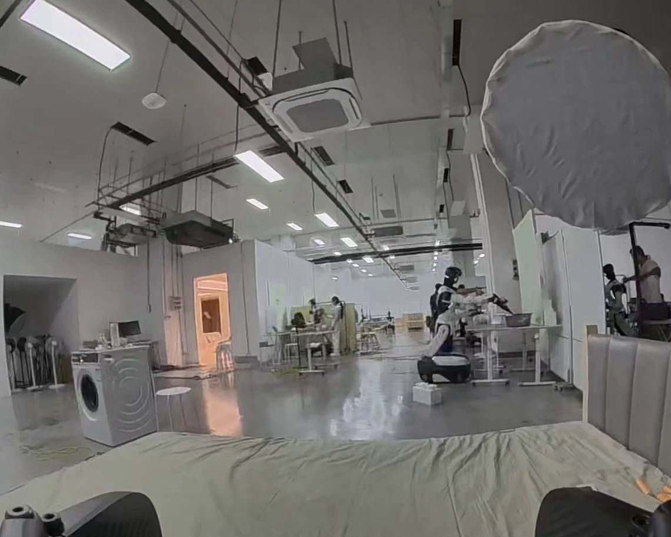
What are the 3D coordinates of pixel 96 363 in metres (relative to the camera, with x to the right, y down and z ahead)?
(-2.008, 0.687, 2.252)

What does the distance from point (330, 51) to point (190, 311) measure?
651.3 cm

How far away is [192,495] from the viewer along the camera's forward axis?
0.739 m

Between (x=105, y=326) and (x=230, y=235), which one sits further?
(x=230, y=235)

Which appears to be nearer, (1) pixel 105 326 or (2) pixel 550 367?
(2) pixel 550 367

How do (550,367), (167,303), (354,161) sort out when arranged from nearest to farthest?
(550,367) → (167,303) → (354,161)

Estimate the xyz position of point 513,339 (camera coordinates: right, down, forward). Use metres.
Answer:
(3.048, 1.117, 5.074)

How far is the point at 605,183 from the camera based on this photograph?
3.232ft

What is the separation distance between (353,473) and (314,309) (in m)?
6.644

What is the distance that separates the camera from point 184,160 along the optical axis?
7.087 m

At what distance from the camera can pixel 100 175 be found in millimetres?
6720

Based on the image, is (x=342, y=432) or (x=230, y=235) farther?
(x=230, y=235)

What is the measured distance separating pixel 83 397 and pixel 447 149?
7797 mm

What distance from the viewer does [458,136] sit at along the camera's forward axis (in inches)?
266.43

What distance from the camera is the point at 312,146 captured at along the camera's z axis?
7835 mm

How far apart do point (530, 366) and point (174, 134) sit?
803.7 centimetres

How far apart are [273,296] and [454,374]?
5.052 m

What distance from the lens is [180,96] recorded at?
535.7 cm

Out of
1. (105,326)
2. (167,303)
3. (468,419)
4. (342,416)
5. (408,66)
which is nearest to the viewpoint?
(468,419)

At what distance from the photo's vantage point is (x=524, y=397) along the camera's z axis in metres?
2.933

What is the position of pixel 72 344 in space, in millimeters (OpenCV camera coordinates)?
(-5782, 1339, 5704)

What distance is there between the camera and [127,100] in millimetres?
5071

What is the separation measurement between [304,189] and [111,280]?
518.6 centimetres
